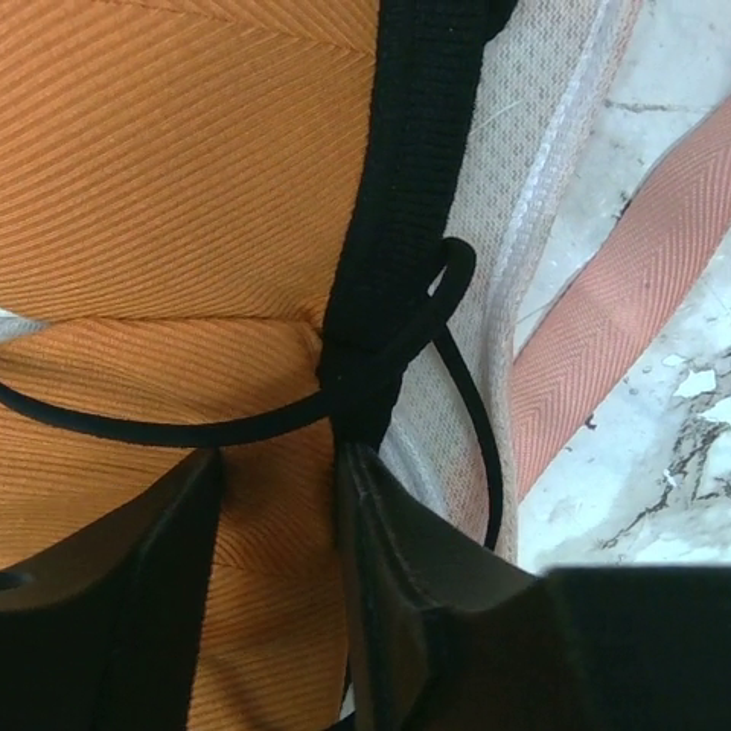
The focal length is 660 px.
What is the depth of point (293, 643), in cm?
14.1
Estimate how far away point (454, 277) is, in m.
0.126
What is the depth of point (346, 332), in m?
0.128
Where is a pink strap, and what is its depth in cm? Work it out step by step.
Location: (620, 300)
Edges: (629, 207), (705, 263)
Size in pixels = sqrt((705 - 629)**2 + (263 - 207)**2) = 94 px
Real size ~ 2.0 cm
Distance from the camera = focal length * real size / size in pixels = 660 * 2.0 / 94 = 14.0 cm
